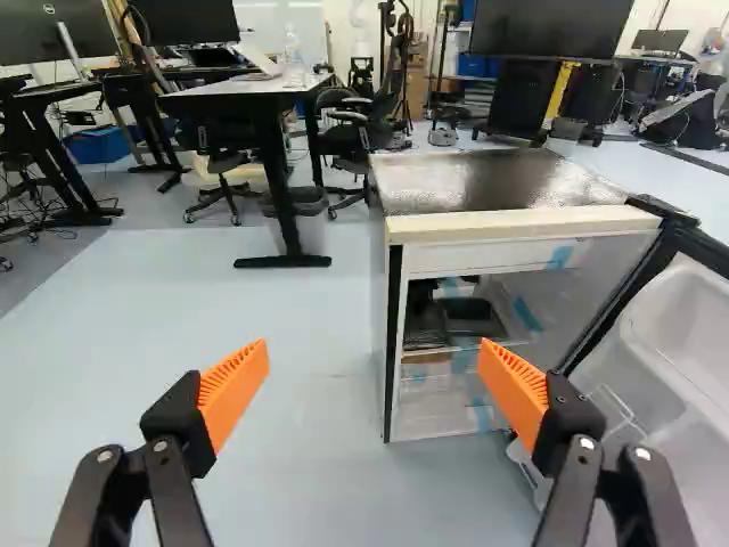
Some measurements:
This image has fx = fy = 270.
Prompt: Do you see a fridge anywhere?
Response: Yep

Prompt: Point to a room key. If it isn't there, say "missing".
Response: missing

